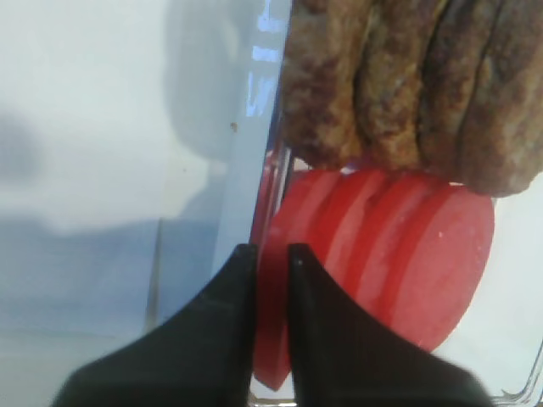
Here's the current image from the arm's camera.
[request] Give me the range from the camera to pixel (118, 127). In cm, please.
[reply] 15.4 centimetres
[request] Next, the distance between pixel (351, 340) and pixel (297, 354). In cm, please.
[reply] 2.9 centimetres
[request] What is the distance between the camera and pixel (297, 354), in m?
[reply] 0.093 metres
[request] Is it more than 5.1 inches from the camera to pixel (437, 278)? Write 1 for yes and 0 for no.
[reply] 1
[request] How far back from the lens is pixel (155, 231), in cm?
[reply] 16.8 centimetres
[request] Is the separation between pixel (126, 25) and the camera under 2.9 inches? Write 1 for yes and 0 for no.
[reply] 0
